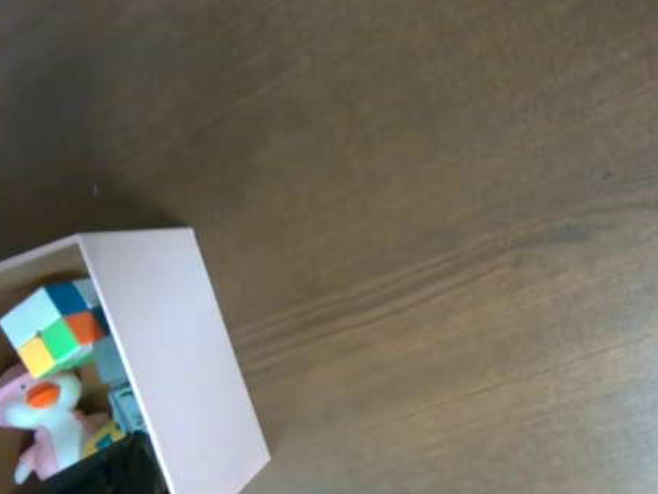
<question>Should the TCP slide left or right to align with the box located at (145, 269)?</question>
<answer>Left.</answer>
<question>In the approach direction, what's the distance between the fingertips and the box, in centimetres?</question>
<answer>23.2 centimetres.</answer>
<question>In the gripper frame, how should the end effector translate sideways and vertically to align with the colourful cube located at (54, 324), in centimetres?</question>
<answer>Left by 24.5 centimetres, down by 10.6 centimetres.</answer>
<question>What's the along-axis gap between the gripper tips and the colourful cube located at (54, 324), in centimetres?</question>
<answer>23.1 centimetres.</answer>
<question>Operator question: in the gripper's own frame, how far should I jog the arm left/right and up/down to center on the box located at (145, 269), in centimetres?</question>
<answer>Left by 17.2 centimetres, down by 6.4 centimetres.</answer>
